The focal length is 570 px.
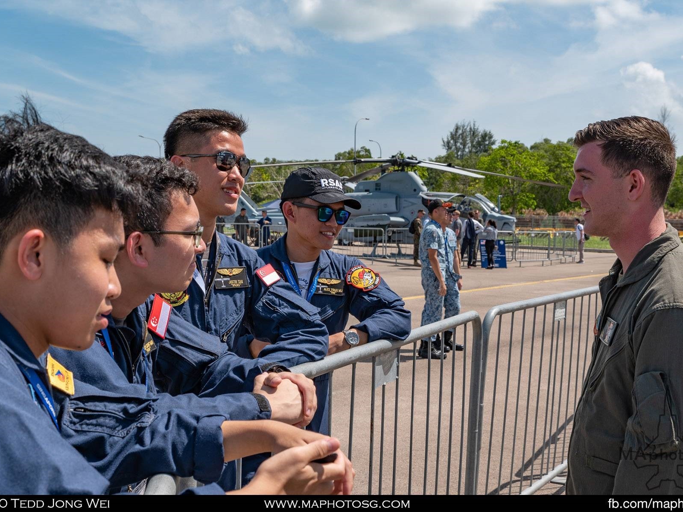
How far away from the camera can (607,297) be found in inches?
95.8

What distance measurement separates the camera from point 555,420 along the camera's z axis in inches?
207

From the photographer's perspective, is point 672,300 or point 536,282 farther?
point 536,282

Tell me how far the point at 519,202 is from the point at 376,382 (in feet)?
209

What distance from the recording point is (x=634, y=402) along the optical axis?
196cm

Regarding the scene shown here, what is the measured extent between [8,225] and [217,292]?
5.14 feet

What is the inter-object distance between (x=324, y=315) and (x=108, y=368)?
1.74m

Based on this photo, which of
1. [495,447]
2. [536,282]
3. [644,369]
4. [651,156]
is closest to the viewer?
[644,369]

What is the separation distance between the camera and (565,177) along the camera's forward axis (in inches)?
2614

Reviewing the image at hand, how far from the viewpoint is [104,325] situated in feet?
4.17

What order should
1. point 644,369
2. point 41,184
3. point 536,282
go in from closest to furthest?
1. point 41,184
2. point 644,369
3. point 536,282

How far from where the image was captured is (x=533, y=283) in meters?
16.6

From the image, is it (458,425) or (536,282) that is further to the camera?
(536,282)

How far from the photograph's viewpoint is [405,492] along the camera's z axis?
383 cm

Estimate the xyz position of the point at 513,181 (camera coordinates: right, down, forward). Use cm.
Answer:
(1821, -783, 6093)

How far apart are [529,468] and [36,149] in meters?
4.15

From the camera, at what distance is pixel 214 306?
266cm

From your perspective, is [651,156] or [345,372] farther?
[345,372]

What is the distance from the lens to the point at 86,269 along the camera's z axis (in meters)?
1.19

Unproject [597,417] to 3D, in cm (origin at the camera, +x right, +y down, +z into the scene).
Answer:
(96, 61, 216)

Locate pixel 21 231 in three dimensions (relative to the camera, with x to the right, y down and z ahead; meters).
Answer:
(-0.65, -0.05, 1.16)

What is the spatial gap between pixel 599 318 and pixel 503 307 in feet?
4.24

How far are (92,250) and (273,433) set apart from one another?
2.26 feet
